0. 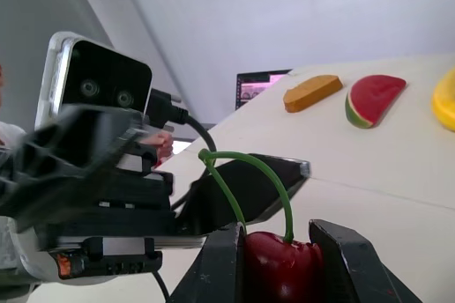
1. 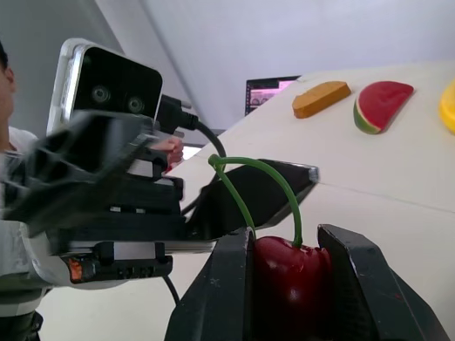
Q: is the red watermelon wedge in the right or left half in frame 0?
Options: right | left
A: right
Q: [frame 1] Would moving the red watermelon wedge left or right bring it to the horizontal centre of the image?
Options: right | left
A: left
